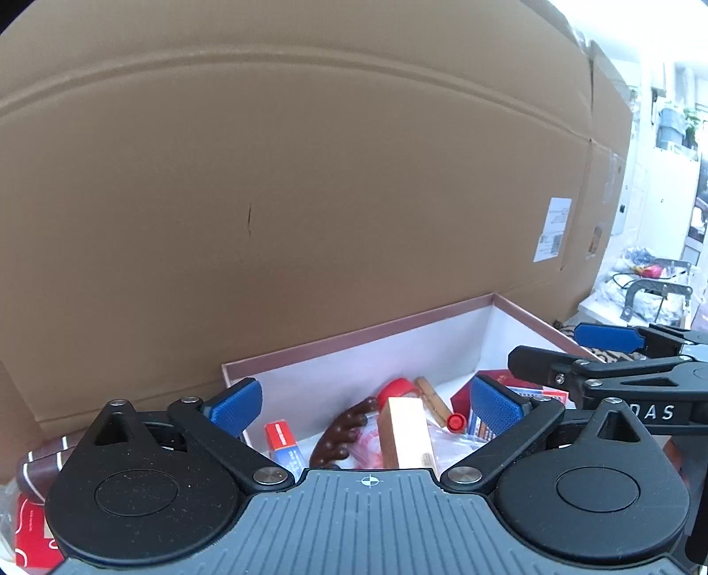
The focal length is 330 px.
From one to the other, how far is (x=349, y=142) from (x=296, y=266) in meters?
0.092

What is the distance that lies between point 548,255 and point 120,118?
0.502m

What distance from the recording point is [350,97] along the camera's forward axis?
0.185 meters

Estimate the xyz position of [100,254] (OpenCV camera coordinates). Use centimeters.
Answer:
(-15.7, -2.7, 14.6)

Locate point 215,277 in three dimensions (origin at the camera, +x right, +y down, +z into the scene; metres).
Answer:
(-0.097, -0.015, 0.196)

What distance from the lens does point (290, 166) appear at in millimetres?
189

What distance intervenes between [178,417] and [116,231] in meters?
0.135

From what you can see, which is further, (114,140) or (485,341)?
(485,341)

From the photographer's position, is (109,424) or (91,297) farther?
(91,297)

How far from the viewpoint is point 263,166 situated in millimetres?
180

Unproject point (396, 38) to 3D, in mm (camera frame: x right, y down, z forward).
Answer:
(21, -184, 177)

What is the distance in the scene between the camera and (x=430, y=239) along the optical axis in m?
0.281

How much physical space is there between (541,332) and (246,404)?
30.9cm

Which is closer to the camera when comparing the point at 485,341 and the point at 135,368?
the point at 135,368

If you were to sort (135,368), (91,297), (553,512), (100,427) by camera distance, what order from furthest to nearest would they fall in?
(135,368) → (91,297) → (100,427) → (553,512)

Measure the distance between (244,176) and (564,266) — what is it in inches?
20.02

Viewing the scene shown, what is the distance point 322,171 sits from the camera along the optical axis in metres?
0.202

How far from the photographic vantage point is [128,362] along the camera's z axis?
18.2 cm

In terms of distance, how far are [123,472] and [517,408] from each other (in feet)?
0.359

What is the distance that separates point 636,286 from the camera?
0.557 metres

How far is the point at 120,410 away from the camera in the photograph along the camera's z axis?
7.5 cm

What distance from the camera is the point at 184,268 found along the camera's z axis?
182 millimetres

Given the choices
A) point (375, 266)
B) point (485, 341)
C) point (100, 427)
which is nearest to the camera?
point (100, 427)
